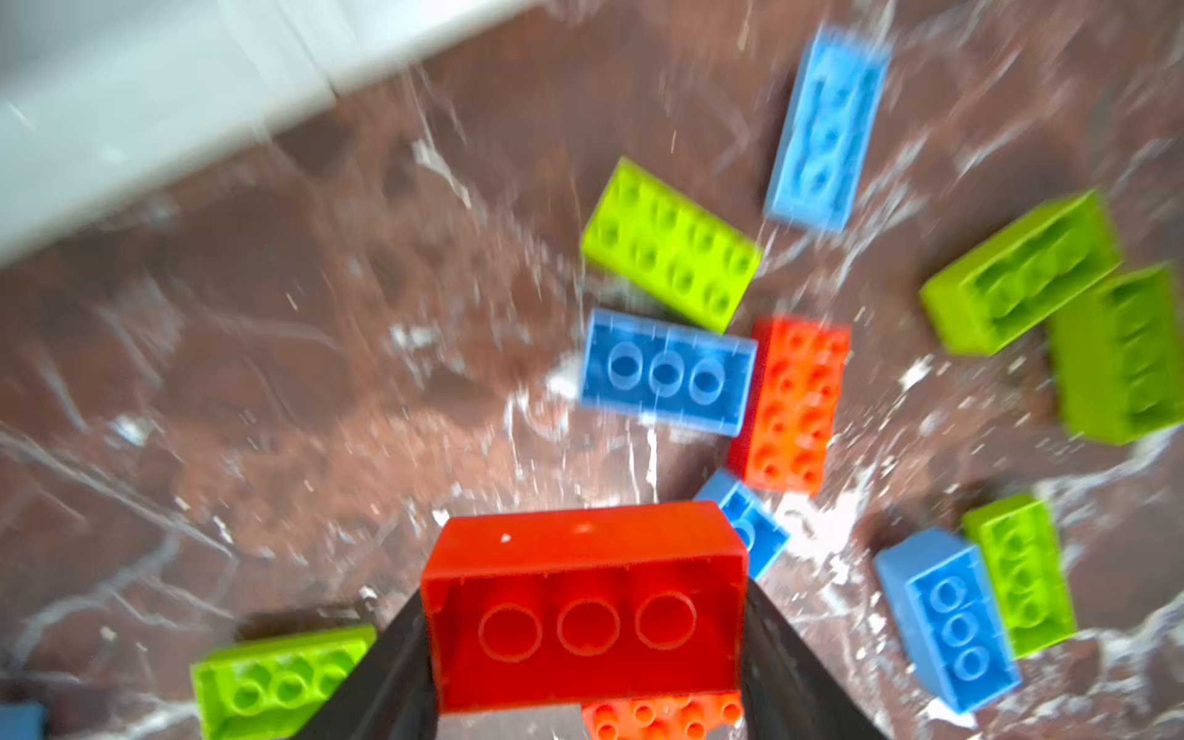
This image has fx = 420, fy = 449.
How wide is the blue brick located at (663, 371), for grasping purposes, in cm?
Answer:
3.4 centimetres
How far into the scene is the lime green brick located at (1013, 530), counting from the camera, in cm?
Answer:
18.6 centimetres
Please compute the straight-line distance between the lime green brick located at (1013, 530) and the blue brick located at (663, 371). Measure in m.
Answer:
0.177 metres
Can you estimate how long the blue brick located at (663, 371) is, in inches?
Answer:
2.5 inches
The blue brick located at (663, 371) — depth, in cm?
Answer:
16.0 centimetres
